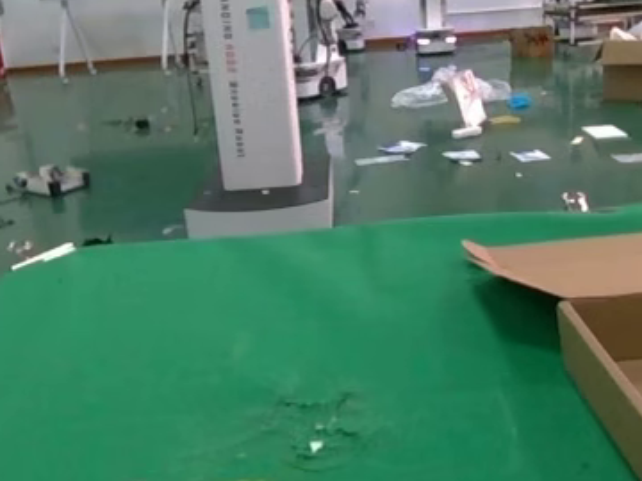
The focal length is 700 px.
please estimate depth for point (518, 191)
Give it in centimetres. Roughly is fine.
Approximately 304 cm.
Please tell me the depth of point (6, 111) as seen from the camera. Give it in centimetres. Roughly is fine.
It's roughly 544 cm from the lens.
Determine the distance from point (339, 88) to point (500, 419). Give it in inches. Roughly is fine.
About 181 in, straight-line.
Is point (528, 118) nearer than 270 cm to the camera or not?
No.
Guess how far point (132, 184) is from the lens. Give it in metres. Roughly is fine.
Point (132, 184) sits about 3.62 m away.
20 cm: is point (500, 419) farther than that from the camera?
Yes.
